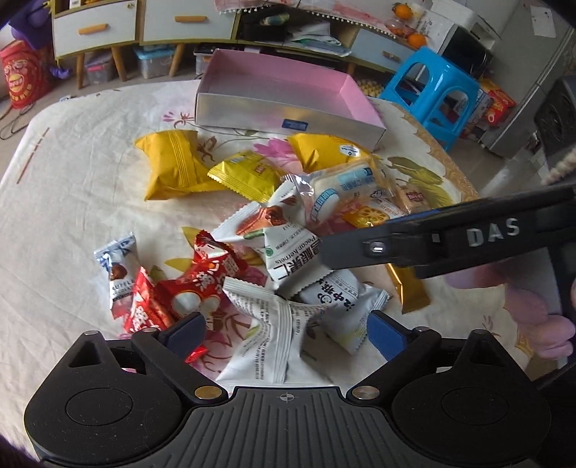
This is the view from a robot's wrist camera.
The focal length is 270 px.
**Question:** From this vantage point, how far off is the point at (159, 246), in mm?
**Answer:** 210

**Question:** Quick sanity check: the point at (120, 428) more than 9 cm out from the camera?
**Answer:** No.

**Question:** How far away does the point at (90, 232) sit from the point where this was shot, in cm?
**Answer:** 19.7

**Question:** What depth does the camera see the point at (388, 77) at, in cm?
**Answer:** 131.8

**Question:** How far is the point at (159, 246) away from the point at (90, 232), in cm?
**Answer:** 7.3

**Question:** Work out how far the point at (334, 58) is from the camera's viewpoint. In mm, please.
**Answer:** 1016

